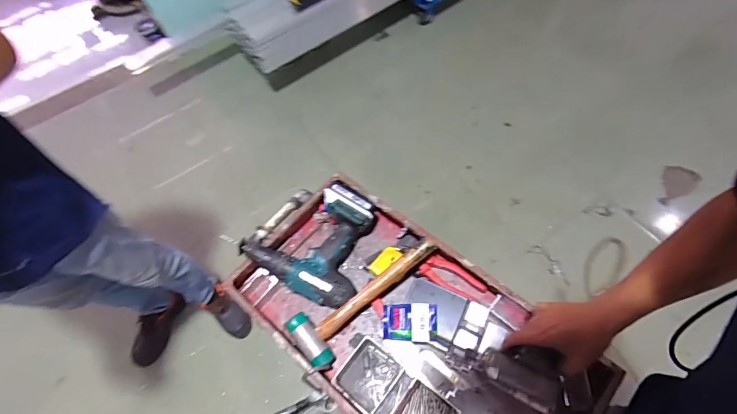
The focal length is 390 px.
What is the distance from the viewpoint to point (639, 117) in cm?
173.8

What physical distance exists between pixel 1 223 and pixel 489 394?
0.896 m

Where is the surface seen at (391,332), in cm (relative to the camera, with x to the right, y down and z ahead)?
(4.1, 23.2, 72.4)

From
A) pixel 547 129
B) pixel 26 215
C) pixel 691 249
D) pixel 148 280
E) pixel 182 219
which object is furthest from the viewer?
pixel 547 129

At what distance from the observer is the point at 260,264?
0.796 m

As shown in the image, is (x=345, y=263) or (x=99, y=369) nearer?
(x=345, y=263)

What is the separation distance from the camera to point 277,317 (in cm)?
80.4

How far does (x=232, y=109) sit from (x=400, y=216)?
149.7 centimetres

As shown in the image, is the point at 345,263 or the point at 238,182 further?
the point at 238,182

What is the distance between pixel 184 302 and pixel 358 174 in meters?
0.820

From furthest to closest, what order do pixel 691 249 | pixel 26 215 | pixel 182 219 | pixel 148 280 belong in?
1. pixel 182 219
2. pixel 148 280
3. pixel 26 215
4. pixel 691 249

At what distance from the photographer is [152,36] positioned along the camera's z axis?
7.243ft

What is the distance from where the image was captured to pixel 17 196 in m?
0.682

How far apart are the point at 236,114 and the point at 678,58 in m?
2.001

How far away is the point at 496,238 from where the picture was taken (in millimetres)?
1502

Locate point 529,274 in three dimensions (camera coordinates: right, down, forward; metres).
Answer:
(0.594, 0.248, 1.448)

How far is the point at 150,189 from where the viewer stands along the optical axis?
1597mm

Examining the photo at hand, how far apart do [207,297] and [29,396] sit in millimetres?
689

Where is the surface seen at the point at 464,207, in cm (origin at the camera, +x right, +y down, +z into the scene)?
(40.4, 0.3, 166.0)

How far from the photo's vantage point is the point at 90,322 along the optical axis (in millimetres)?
1394

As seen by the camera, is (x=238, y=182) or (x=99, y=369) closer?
(x=99, y=369)

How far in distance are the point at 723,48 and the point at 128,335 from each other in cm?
252.6

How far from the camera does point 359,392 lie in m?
0.710
